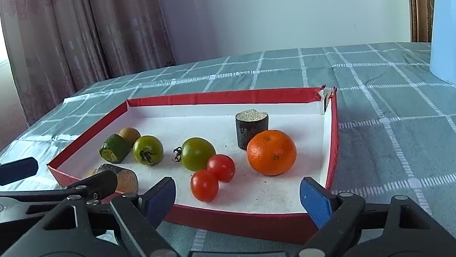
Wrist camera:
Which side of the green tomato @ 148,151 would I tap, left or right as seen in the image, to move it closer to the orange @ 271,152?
left
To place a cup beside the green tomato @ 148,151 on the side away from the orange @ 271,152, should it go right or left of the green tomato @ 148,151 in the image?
left
